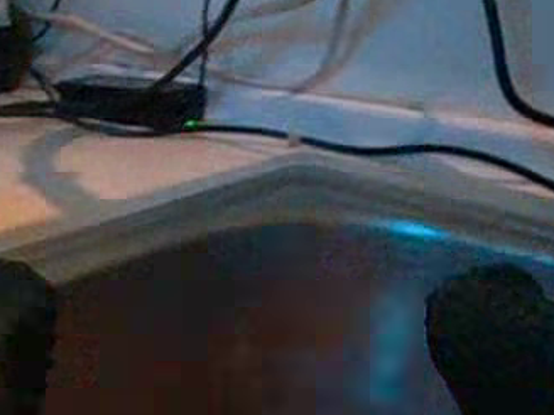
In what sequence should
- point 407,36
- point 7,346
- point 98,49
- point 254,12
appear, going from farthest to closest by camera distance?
1. point 98,49
2. point 254,12
3. point 407,36
4. point 7,346

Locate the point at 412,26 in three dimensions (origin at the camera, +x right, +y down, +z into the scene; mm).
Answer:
(85, -114, 445)

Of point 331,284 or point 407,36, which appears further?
point 407,36

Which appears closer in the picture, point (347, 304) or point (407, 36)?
point (347, 304)

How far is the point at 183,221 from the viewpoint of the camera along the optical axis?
14.61 inches

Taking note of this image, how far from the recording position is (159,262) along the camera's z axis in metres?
0.346

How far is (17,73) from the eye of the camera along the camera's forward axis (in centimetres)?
70.4

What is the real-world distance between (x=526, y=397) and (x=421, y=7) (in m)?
0.389

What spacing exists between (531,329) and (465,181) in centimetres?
34.4

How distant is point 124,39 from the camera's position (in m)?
0.624

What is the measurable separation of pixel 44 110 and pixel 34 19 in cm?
18.5

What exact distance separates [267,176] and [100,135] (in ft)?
0.539

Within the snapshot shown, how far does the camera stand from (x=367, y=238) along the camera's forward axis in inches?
14.44

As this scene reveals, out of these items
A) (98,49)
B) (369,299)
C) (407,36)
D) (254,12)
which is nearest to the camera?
(369,299)

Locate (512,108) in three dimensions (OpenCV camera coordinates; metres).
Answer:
(0.137, -0.057, 0.418)

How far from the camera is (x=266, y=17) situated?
0.520 metres

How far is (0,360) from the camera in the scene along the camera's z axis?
7.5cm

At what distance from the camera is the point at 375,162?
0.454m

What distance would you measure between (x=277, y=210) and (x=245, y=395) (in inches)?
4.30

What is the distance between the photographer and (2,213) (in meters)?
0.368

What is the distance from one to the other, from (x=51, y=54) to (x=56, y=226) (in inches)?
16.14

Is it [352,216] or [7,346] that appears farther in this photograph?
[352,216]

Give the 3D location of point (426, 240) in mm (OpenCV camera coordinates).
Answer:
(75, 17, 354)
